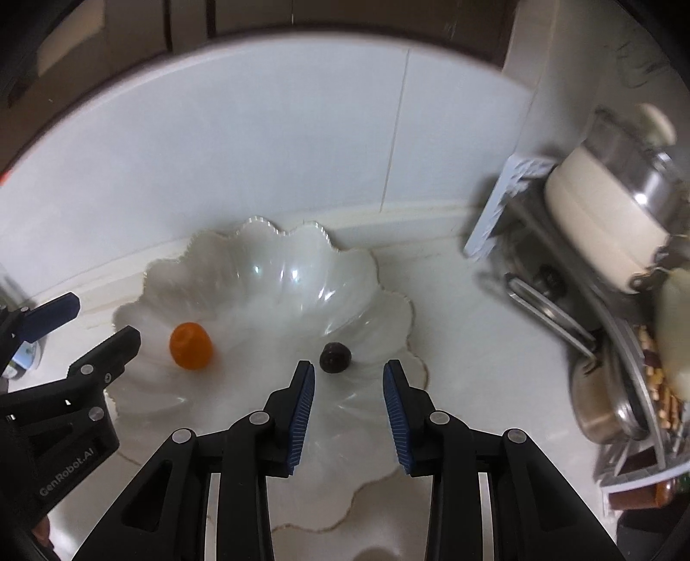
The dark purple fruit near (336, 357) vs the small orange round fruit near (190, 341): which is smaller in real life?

dark purple fruit

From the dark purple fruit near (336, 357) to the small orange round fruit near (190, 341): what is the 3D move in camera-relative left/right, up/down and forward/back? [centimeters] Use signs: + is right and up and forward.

-13.6, 1.1, -1.7

